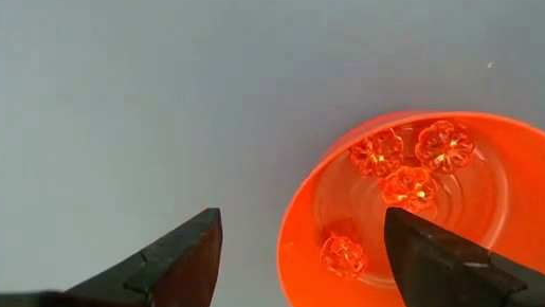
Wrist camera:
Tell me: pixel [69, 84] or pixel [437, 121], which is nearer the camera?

Pixel [437, 121] is nearer the lens.

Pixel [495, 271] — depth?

6.3 centimetres.

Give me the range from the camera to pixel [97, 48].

That's 16.6 centimetres.

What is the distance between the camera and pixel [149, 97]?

The camera is 17.1 centimetres from pixel [149, 97].

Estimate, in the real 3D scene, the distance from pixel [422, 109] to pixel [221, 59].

~9.4 centimetres

